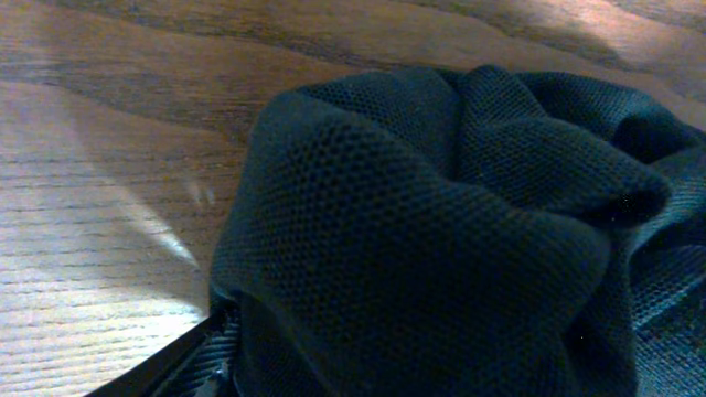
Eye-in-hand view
### Work out how far left or right the black fabric @ column 442, row 221 is from the claw.
1.4 cm to the right

### In the gripper's camera frame: up or down to point at the black fabric @ column 442, row 221?
up

### Give me the range from the camera to the black fabric @ column 442, row 221.
5.3 cm

